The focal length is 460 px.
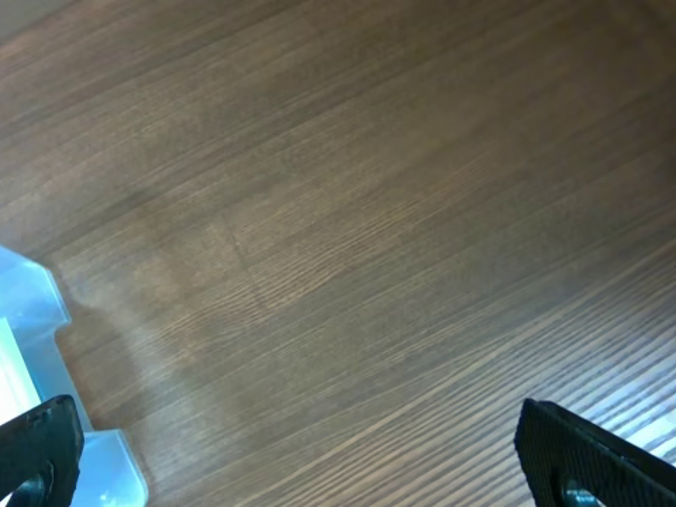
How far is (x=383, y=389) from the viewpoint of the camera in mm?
377

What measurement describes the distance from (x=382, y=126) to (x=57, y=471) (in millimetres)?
391

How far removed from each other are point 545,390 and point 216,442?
10.65 inches

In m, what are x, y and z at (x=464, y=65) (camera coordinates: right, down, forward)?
(0.119, -0.179, 0.440)

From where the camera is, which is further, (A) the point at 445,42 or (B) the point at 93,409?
(A) the point at 445,42

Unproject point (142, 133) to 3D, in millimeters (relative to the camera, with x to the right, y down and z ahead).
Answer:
(-187, -115, 425)

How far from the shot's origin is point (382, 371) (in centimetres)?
38.0

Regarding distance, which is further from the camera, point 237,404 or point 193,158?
point 193,158

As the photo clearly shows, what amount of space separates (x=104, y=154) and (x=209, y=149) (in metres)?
0.101

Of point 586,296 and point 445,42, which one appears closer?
point 586,296

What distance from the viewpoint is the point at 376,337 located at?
1.267ft

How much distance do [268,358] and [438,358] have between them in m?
0.141

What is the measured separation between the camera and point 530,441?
0.094 metres

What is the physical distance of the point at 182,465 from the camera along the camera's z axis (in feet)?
1.193

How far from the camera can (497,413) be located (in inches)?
14.72

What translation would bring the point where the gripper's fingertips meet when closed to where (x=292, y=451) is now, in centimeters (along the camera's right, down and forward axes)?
(-3.1, 12.5, 27.2)

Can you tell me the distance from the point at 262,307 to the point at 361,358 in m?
0.094

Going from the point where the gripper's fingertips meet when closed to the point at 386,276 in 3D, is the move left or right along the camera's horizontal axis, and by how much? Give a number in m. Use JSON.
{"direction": "right", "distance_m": 0.047}

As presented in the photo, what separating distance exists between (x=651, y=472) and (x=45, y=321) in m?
0.422

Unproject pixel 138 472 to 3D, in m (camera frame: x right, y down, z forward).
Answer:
(-0.163, 0.179, 0.362)

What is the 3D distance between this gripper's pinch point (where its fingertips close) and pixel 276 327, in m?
0.298

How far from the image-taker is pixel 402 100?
432mm

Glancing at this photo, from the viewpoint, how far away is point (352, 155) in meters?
0.420

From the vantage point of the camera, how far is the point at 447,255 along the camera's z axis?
0.401 meters

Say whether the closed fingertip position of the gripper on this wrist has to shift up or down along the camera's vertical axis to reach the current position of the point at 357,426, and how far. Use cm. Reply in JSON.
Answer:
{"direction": "down", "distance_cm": 10.5}
